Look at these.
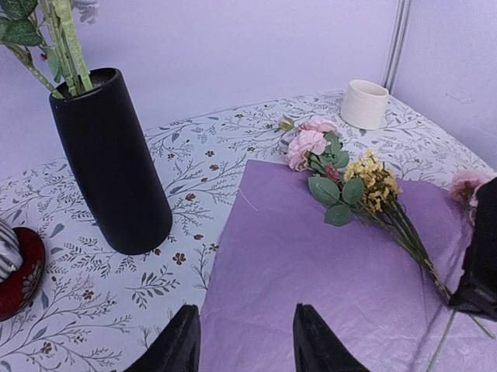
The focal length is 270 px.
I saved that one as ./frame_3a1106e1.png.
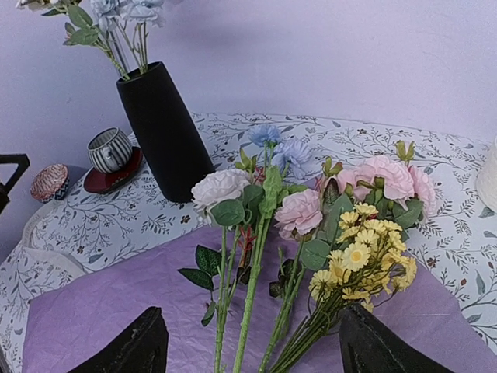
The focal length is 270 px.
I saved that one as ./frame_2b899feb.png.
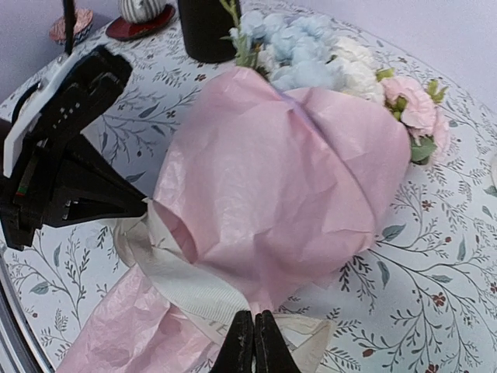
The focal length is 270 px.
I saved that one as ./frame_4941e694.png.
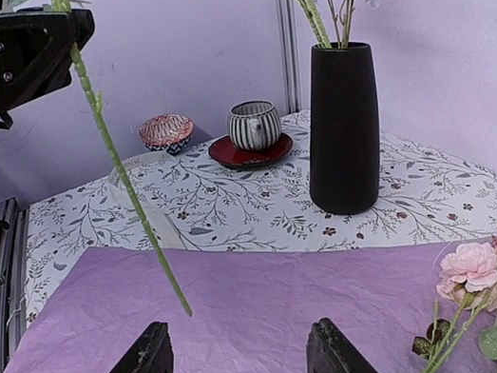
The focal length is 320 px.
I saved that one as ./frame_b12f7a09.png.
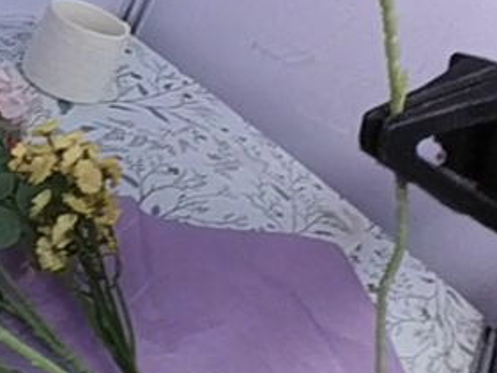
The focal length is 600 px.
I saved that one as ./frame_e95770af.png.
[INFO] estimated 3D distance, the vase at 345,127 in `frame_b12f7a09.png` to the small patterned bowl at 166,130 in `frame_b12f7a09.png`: 42.2 cm
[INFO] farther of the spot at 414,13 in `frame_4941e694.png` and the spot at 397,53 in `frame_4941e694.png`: The spot at 397,53 in `frame_4941e694.png`
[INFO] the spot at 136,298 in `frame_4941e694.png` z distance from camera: 16.0 cm
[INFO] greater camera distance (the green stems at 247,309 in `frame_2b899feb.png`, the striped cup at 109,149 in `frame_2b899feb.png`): The striped cup
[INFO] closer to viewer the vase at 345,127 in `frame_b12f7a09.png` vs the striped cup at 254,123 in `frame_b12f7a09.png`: The vase
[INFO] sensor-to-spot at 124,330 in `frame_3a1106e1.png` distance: 23.8 cm
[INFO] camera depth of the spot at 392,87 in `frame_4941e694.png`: 22.7 cm
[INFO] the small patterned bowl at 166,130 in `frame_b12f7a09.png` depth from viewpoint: 66.3 cm
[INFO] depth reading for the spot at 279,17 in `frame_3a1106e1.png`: 48.8 cm
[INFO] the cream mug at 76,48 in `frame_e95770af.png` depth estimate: 58.6 cm
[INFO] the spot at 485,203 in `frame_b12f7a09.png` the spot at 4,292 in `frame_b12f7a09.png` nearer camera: The spot at 4,292 in `frame_b12f7a09.png`
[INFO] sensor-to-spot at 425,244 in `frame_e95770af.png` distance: 82.5 cm
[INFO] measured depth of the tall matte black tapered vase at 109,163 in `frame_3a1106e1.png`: 21.8 cm
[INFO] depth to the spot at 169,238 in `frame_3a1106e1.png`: 33.3 cm
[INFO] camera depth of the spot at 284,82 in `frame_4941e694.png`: 19.4 cm
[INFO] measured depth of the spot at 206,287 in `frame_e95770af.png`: 49.2 cm
